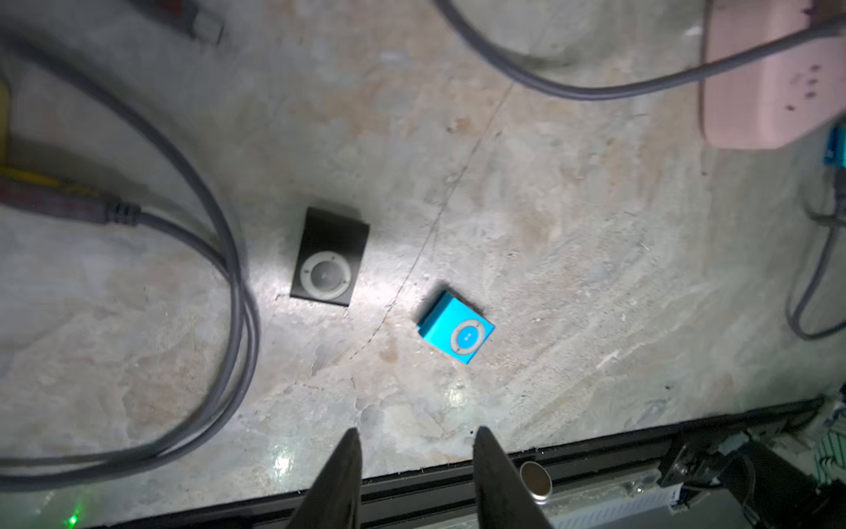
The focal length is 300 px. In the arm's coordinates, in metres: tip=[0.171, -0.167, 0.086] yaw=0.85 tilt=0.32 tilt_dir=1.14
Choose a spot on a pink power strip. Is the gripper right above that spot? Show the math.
Pink power strip: at (768, 102)
Going straight down, the gripper lands at: (374, 314)
Gap right in the picture ≈ 0.208 m
Gap up in the picture ≈ 0.101 m
Picture right, in the arm's axes = (cos(yaw), sin(yaw)) = (cos(0.85), sin(0.85)) = (0.660, 0.751)
Picture up, in the arm's axes = (-sin(yaw), cos(yaw)) = (-0.751, 0.660)
Move = gap right × picture right + gap up × picture up = 0.208 × (0.660, 0.751) + 0.101 × (-0.751, 0.660) = (0.061, 0.223) m
New position = tip + move = (0.171, -0.167) + (0.061, 0.223) = (0.232, 0.056) m
Distance to move = √(0.061² + 0.223²) = 0.231 m
Lined up (within 0.02 m)? 0.231 ≥ 0.02, so no
